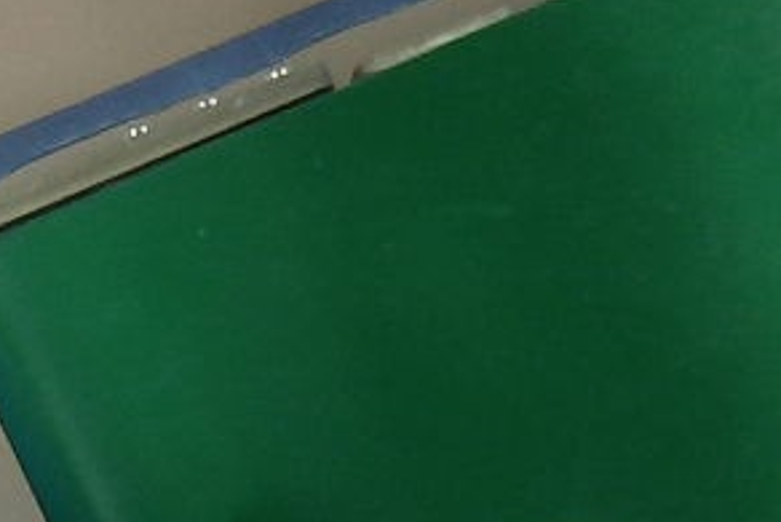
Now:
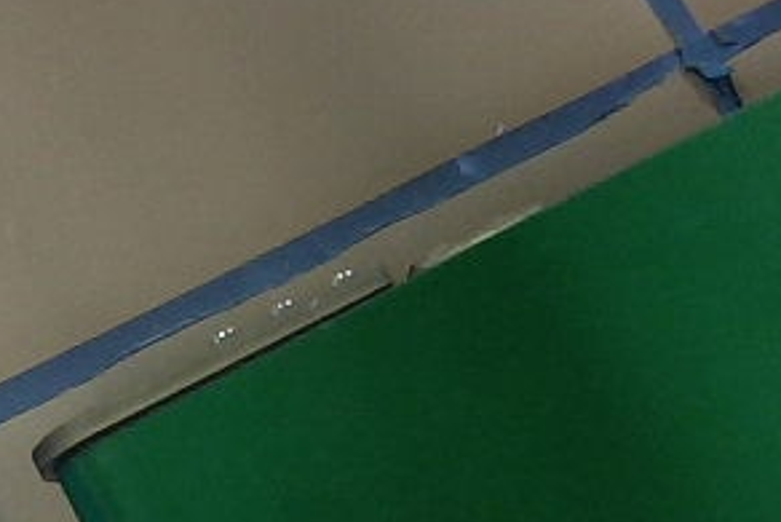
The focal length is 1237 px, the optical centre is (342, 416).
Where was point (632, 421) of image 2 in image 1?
[593, 260]
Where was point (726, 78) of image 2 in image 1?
out of view
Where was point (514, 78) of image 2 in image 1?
out of view
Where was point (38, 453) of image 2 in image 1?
out of view
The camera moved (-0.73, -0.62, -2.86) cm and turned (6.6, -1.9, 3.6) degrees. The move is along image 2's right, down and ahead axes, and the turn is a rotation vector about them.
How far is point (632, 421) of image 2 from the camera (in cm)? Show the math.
Same point in image 1: (593, 260)
Lens distortion: small
Corrected for the turn = (593, 260) rotated by (-6.6, 1.9, -3.6) degrees = (628, 386)
Disparity in y = 386 - 421 = -35 px
Pixels from centre = 386 - 416 = -30 px
Depth = (focal length * move down - pixels from centre * move ahead) / disparity = (1237 * (-0.62) - (-30) * (-2.86)) / (-35) = (-766.94 - 85.8) / (-35) = -852.74 / (-35) = 24.4 cm
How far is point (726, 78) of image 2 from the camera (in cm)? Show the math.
Same point in image 1: out of view, so can't triangulate
Estimated depth ~ 35.5 cm
